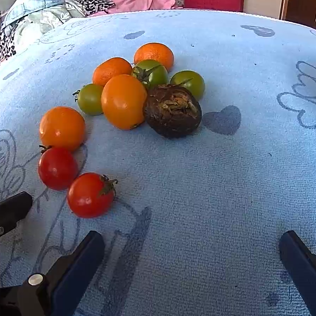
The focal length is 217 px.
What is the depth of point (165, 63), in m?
0.189
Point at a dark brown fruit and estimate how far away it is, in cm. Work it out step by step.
Position in the image: (172, 111)
Edge pixels: (144, 110), (201, 110)
Size in the image = 201 - 144 = 57 px
Actual size ≈ 3.9 cm
Depth = focal length * actual size / size in the image = 217 * 3.9 / 57 = 14.8 cm
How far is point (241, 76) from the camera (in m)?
0.206
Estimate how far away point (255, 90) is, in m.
0.191
